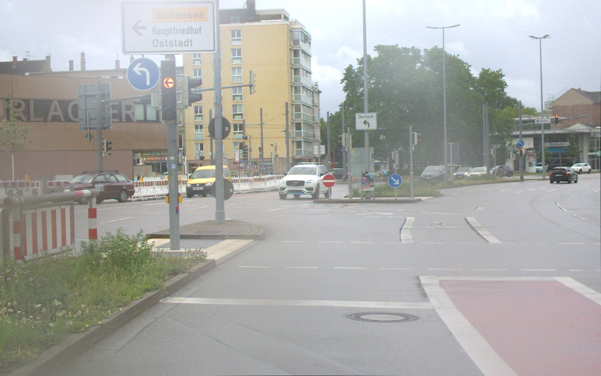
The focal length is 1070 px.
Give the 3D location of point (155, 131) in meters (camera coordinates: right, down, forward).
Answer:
(-9.58, -3.47, 71.65)

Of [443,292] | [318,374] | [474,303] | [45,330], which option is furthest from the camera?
[443,292]

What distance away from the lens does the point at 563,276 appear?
1532 cm

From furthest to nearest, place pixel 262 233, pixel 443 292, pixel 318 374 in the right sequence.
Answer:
pixel 262 233 > pixel 443 292 > pixel 318 374

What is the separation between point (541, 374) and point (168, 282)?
5265 millimetres

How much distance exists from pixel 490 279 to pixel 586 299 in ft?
7.99

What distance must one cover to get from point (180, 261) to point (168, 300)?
12.0 feet

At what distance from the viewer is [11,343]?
761 cm

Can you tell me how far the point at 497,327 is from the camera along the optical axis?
10.5 meters

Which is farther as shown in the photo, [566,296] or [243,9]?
[243,9]

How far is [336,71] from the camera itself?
156 ft

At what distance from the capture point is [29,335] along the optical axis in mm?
8243

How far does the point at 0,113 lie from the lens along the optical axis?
217 ft

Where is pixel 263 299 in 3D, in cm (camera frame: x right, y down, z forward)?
(-41, 133, 1250)

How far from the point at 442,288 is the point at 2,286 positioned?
544cm

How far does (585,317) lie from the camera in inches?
435

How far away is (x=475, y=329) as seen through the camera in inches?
400

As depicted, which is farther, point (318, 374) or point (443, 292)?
point (443, 292)

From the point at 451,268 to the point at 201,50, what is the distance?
20.2ft

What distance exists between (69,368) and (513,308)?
5.61 m

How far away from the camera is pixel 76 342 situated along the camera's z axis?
8395mm

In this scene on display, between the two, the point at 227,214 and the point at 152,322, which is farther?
the point at 227,214

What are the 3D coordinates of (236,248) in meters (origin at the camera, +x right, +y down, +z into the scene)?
(-1.16, 1.19, 20.10)
